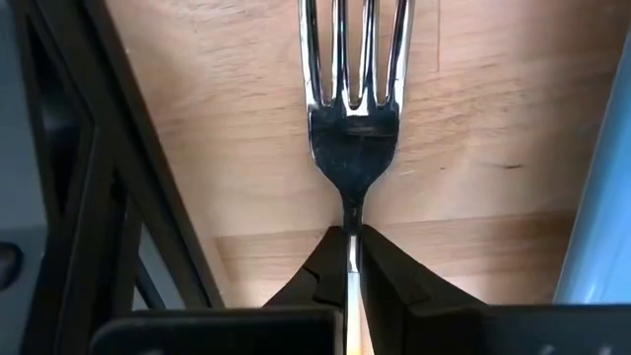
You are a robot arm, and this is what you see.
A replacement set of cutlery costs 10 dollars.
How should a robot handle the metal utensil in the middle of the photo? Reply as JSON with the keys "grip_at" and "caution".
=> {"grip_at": "the handle", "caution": "hold it firmly so the smooth metal does not slip, and keep the pointed end away from people"}
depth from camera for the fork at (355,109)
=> 3.5 inches.
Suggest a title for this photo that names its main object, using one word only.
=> Fork
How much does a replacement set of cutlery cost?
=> A replacement set of cutlery costs 10 dollars.
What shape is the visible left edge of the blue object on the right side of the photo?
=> A straight, slanted line
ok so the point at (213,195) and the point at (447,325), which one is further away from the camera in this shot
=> The point at (213,195).
